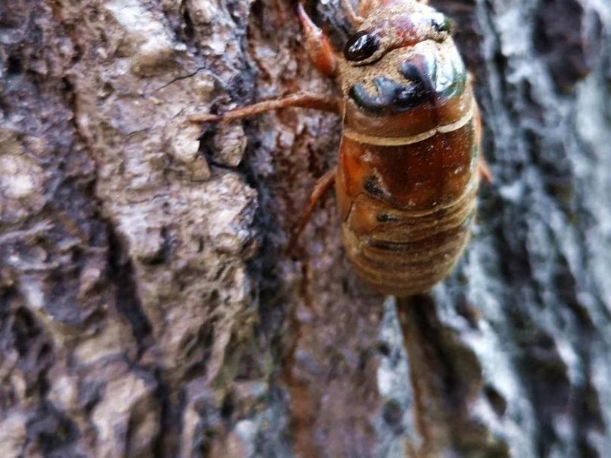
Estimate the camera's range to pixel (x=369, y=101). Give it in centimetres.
Maybe 9.4 centimetres.

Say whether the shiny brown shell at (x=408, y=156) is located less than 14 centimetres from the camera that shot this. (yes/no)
yes

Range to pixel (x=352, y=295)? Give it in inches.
Somewhere near 4.0 inches.

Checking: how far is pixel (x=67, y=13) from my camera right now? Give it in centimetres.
8.4 centimetres.

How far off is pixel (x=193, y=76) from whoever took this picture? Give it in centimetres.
Its depth is about 8.6 centimetres.

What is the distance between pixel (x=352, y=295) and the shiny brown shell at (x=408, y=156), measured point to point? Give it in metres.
It's about 0.018 metres.

